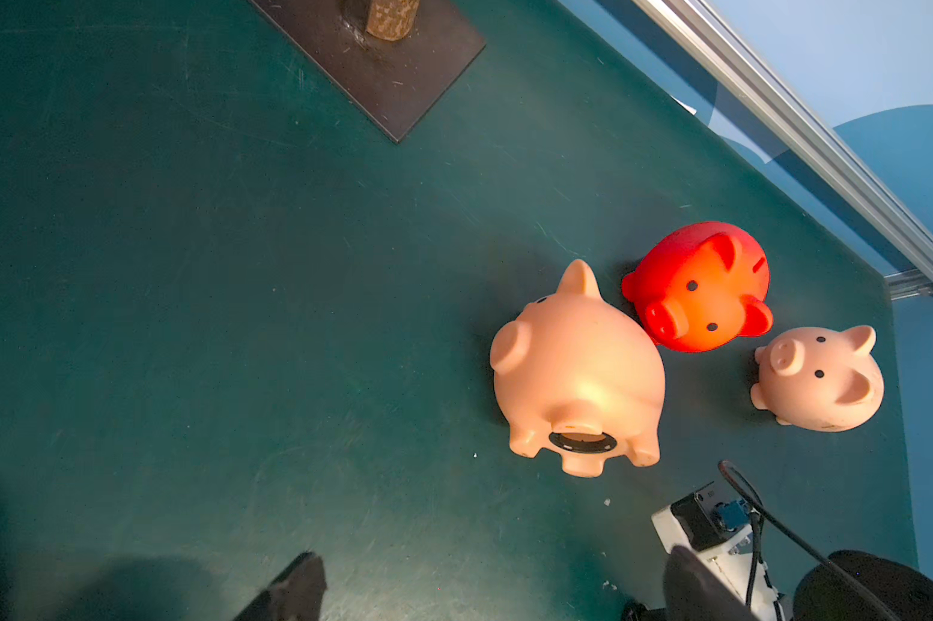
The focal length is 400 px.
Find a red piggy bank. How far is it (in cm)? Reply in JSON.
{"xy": [696, 287], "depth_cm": 32.3}
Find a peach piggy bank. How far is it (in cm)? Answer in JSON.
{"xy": [580, 379], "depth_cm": 23.7}
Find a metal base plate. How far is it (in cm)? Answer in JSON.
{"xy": [396, 77], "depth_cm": 31.1}
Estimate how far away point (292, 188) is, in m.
0.264
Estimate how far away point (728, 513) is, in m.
0.261
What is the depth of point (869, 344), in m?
0.396
